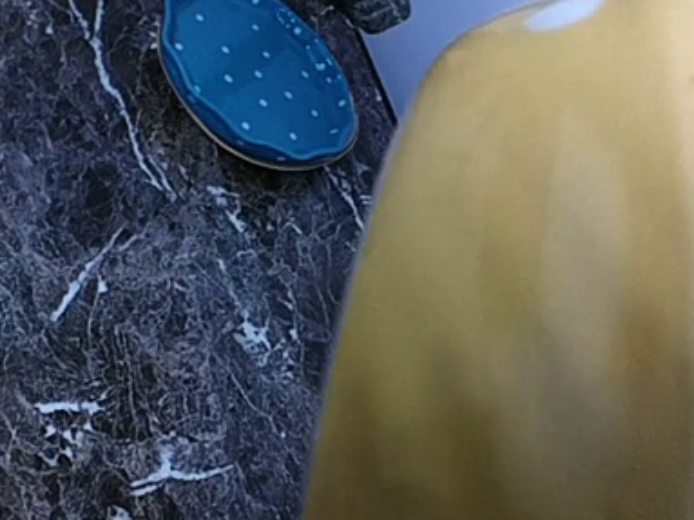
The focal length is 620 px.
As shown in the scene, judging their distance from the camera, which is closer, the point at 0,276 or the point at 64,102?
the point at 0,276

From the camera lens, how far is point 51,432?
1.035 ft

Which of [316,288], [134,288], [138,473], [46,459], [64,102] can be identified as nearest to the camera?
[46,459]

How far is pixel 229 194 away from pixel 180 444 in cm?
19.8

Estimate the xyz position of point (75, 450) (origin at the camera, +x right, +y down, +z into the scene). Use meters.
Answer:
(-0.157, 0.104, 0.319)

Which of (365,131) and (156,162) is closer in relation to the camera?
(156,162)

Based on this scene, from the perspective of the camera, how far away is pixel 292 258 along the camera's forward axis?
486mm

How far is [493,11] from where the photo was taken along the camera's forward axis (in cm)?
59.3

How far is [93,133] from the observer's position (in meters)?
0.42

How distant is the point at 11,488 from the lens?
0.942ft

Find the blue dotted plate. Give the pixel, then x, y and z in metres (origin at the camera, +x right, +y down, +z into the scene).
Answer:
(256,73), at (-0.078, -0.158, 0.508)

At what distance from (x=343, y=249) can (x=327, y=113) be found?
0.409 feet

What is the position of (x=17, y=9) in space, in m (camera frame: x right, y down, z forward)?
(-0.262, -0.202, 0.422)

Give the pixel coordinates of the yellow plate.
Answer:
(568, 345)

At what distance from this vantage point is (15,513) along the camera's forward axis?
28.1cm

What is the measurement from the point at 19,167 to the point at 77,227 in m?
0.06

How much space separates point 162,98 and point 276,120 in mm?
95

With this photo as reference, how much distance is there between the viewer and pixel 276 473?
39.0 centimetres

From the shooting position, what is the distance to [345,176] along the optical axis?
570 mm
